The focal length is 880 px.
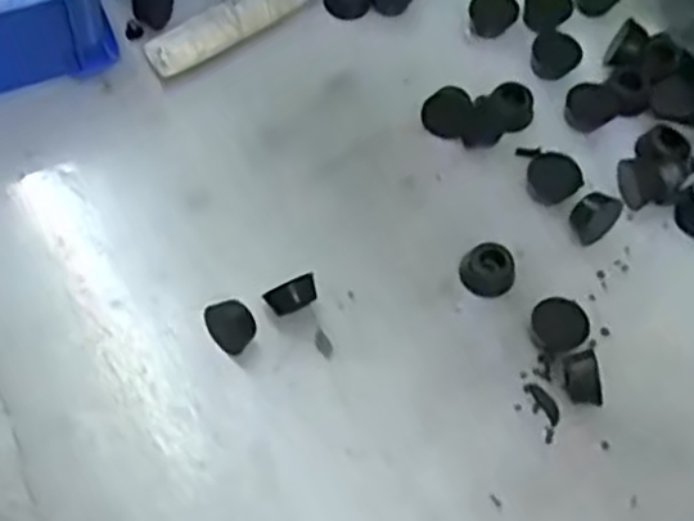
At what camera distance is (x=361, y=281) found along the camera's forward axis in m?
0.416

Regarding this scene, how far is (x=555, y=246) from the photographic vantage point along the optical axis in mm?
430

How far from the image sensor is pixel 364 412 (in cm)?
39.1

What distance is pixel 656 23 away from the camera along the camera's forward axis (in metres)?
0.481

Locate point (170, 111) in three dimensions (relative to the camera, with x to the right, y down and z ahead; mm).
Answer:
(-89, -74, 441)

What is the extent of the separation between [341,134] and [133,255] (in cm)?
12.1

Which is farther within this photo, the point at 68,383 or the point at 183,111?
the point at 183,111

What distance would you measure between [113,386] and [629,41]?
0.300 m

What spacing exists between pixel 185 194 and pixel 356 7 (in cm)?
14.1

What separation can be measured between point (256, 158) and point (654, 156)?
0.615 ft

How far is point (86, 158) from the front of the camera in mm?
428

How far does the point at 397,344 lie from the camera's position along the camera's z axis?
16.02 inches

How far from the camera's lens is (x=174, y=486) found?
0.363 metres

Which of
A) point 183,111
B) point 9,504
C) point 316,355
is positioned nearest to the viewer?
point 9,504

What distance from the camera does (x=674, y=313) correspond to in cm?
42.1

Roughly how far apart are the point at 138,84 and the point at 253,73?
59 millimetres

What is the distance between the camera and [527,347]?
1.333 feet

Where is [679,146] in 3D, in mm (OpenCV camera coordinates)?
(154, -52, 446)

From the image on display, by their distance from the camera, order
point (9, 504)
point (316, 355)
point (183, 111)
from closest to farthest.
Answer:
point (9, 504) → point (316, 355) → point (183, 111)

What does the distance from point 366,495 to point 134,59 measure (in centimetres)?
24.6

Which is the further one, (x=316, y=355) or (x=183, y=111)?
(x=183, y=111)

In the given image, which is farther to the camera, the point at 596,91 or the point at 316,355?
the point at 596,91

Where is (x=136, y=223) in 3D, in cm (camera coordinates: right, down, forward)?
(-10.1, -1.8, 41.6)
